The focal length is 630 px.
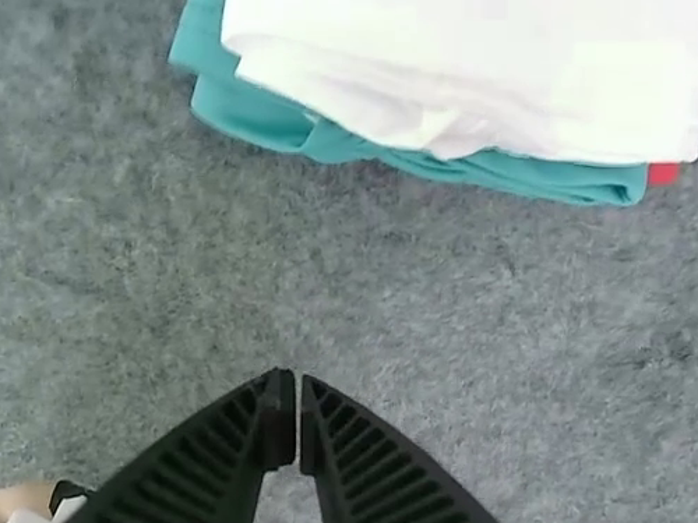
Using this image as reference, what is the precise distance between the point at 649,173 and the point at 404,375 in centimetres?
12.1

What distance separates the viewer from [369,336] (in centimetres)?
25.2

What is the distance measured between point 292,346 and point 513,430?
105 millimetres

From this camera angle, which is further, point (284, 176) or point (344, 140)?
point (284, 176)

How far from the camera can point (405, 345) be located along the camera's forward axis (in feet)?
0.837

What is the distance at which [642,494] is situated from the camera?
0.949ft

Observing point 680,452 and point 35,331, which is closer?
point 35,331

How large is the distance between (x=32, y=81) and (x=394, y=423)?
187 millimetres

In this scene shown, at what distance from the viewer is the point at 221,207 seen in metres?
0.232

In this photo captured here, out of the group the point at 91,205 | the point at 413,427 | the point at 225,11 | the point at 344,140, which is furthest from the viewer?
the point at 413,427

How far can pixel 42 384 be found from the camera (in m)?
0.243

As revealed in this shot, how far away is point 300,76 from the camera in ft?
0.561

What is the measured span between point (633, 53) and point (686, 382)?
170 mm

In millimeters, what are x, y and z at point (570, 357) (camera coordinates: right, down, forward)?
(93, 41, 266)

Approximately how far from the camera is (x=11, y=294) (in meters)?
0.233

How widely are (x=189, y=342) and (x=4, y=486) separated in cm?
9.9

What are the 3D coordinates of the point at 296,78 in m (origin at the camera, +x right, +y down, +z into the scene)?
(-0.014, -0.049, 0.171)

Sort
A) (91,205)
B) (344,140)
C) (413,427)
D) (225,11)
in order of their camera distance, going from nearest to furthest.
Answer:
(225,11) → (344,140) → (91,205) → (413,427)

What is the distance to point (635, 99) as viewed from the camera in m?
0.169

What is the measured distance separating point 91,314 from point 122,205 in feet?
0.146

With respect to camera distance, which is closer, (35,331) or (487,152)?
(487,152)

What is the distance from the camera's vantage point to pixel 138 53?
21.5 centimetres

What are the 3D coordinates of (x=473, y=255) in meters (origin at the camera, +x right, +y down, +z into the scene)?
(0.049, -0.002, 0.248)
